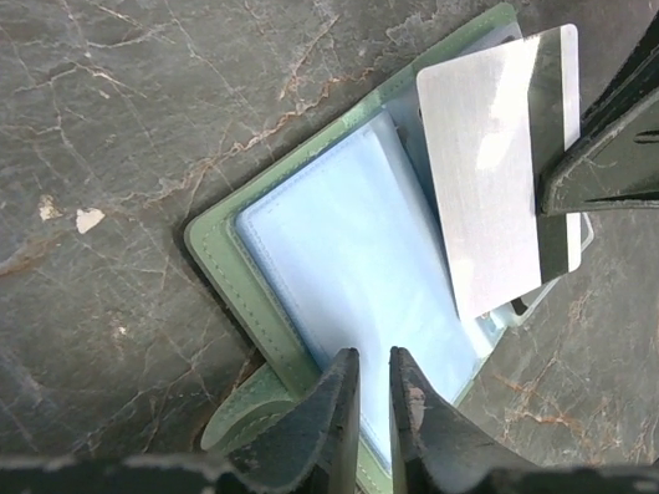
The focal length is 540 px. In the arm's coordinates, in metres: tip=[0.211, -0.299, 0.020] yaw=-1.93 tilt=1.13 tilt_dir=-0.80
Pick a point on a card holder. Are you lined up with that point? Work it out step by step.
Card holder: pixel (341, 263)
Going straight down, the gripper lands at: (339, 359)
Gap right in the picture ≈ -0.007 m
Gap up in the picture ≈ 0.026 m
Picture right, in the arm's axes = (cos(yaw), sin(yaw)) = (cos(-1.93), sin(-1.93)) = (-0.352, -0.936)
Picture up, in the arm's axes = (-sin(yaw), cos(yaw)) = (0.936, -0.352)
Move = gap right × picture right + gap up × picture up = -0.007 × (-0.352, -0.936) + 0.026 × (0.936, -0.352) = (0.027, -0.003) m
New position = tip + move = (0.211, -0.299) + (0.027, -0.003) = (0.238, -0.302) m
Length of the move = √(0.027² + (-0.003)²) = 0.027 m
Lined up (within 0.02 m)? 0.027 ≥ 0.02, so no
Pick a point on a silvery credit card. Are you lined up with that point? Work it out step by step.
Silvery credit card: pixel (496, 181)
Going straight down, the gripper lands at: (339, 359)
Gap right in the picture ≈ 0.041 m
Gap up in the picture ≈ 0.055 m
Picture right, in the arm's axes = (cos(yaw), sin(yaw)) = (cos(-1.93), sin(-1.93)) = (-0.352, -0.936)
Picture up, in the arm's axes = (-sin(yaw), cos(yaw)) = (0.936, -0.352)
Move = gap right × picture right + gap up × picture up = 0.041 × (-0.352, -0.936) + 0.055 × (0.936, -0.352) = (0.037, -0.058) m
New position = tip + move = (0.211, -0.299) + (0.037, -0.058) = (0.248, -0.357) m
Length of the move = √(0.037² + (-0.058)²) = 0.069 m
Lined up (within 0.02 m)? 0.069 ≥ 0.02, so no
